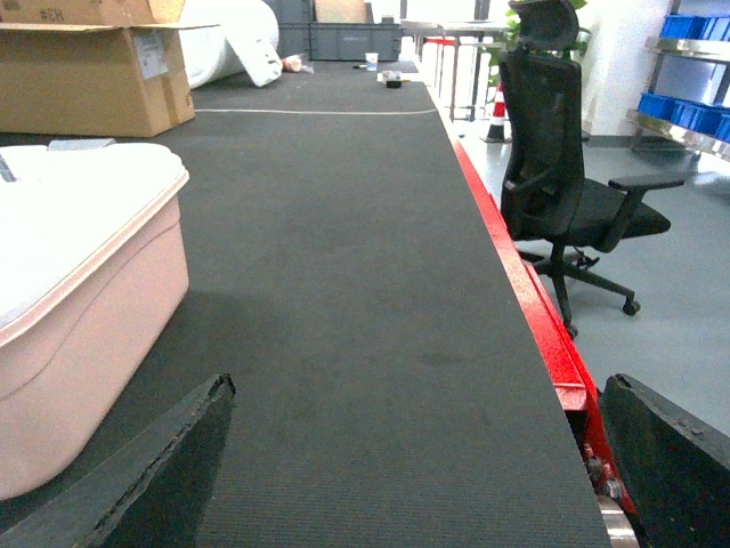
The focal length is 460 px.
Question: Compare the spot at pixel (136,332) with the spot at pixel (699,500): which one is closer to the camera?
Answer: the spot at pixel (699,500)

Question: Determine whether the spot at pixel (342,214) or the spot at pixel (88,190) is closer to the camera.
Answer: the spot at pixel (88,190)

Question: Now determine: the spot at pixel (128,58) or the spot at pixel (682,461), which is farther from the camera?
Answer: the spot at pixel (128,58)

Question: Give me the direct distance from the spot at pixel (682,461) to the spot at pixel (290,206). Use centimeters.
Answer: 74.8 cm

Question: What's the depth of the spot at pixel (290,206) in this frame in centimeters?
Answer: 78.0 cm

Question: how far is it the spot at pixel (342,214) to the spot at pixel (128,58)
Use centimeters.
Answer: 72.0 cm

